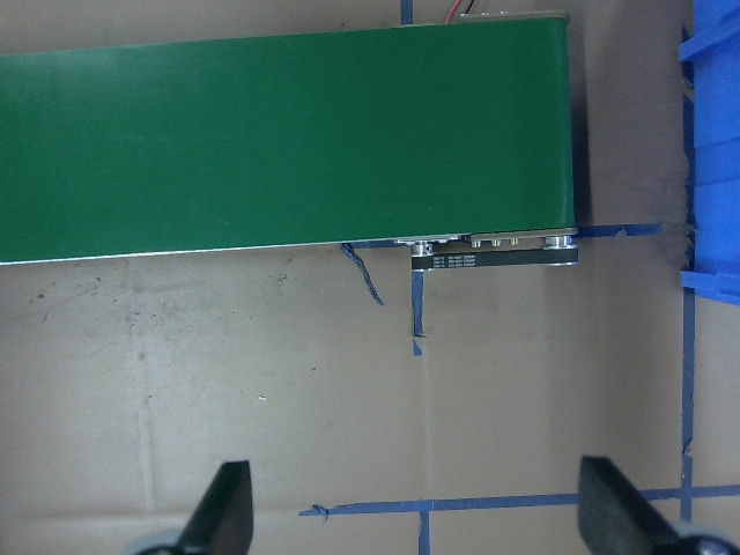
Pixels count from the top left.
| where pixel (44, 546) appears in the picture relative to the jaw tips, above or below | below |
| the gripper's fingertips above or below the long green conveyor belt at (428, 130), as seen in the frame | below |
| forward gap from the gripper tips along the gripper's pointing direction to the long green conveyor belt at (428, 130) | 246 mm |
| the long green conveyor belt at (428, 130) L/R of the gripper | right |
